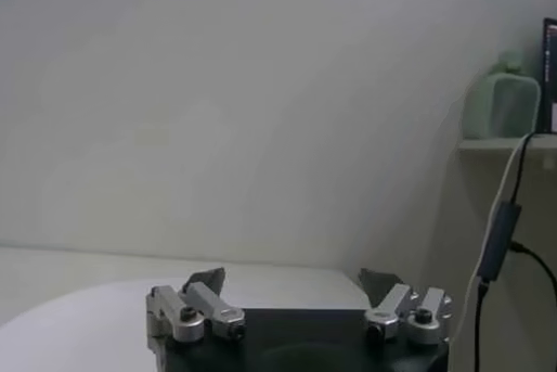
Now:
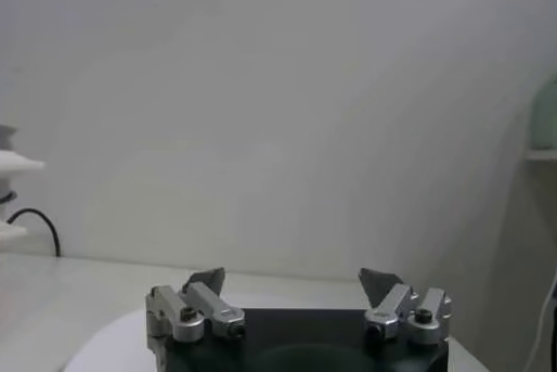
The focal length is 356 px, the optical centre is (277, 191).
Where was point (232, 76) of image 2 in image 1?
[173, 53]
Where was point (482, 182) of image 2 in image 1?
[419, 169]
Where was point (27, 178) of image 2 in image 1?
out of view
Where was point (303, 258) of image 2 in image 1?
[248, 243]
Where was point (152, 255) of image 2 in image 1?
[85, 242]
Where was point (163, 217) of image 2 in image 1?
[97, 201]
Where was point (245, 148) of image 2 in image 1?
[187, 129]
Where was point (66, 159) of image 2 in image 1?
out of view
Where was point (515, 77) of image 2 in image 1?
[450, 69]
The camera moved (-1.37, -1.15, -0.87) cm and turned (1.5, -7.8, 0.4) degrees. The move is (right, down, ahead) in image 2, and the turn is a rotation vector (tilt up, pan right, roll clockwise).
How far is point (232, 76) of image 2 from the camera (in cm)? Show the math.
Same point in image 1: (173, 53)
Lens distortion: small
With the camera's turn undone = (173, 53) rotated by (-1.5, 7.8, -0.4) degrees = (224, 68)
Shift in x = 224 - 232 = -8 px, too small to triangulate
Estimated depth ≈ 63.0 cm
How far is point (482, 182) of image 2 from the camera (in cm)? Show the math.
Same point in image 1: (419, 169)
Lens distortion: small
With the camera's turn undone = (419, 169) rotated by (-1.5, 7.8, -0.4) degrees = (478, 176)
Shift in y = 176 - 182 = -6 px, too small to triangulate
Estimated depth ≈ 68.5 cm
